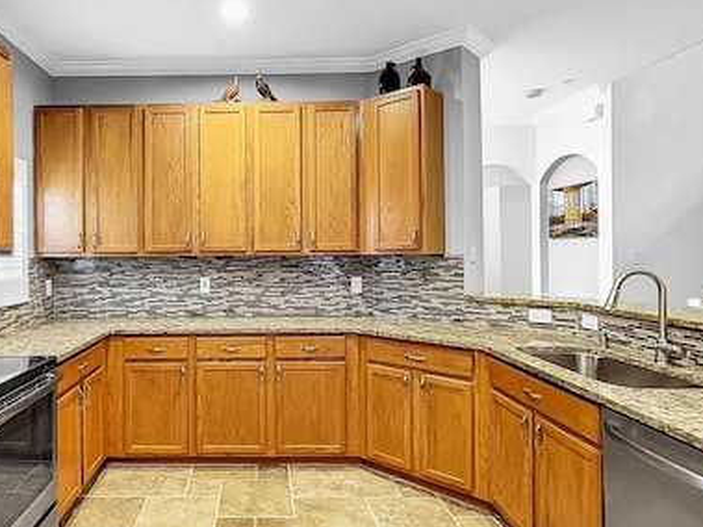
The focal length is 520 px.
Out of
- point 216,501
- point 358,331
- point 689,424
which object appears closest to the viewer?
point 689,424

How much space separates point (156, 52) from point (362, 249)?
1.92 meters

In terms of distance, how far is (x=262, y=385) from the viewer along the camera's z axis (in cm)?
321

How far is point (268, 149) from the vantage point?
342 centimetres

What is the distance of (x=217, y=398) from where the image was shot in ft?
10.4

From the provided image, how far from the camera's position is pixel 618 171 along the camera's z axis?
5.30m

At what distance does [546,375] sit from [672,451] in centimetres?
60

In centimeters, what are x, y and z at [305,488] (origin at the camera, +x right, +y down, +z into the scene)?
(-29, 128, 299)

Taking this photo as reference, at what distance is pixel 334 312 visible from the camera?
3857mm

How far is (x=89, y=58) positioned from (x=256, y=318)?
217 cm

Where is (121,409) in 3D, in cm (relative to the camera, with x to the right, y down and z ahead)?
(-143, 91, 303)

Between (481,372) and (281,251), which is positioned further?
(281,251)

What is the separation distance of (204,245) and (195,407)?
1.04m

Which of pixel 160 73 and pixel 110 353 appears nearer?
pixel 110 353

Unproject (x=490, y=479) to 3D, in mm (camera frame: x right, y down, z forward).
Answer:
(668, 1090, 2833)

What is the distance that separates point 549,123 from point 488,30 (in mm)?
3064

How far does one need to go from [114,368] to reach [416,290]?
80.9 inches

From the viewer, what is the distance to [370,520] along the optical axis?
8.85ft

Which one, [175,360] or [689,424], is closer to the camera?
[689,424]

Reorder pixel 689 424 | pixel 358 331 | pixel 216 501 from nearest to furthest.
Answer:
pixel 689 424 → pixel 216 501 → pixel 358 331

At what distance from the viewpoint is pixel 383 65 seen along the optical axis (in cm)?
372

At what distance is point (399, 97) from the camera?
11.1 feet

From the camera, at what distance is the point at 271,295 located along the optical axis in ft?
12.4
